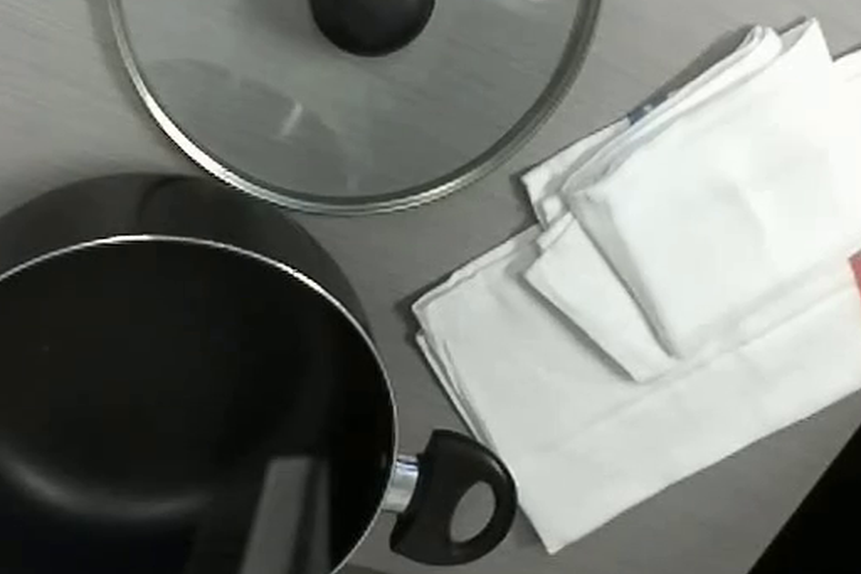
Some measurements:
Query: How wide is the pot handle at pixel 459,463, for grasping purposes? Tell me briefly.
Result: It measures about 58 mm.
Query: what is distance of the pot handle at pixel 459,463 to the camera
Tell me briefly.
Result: Estimated at 653 mm.
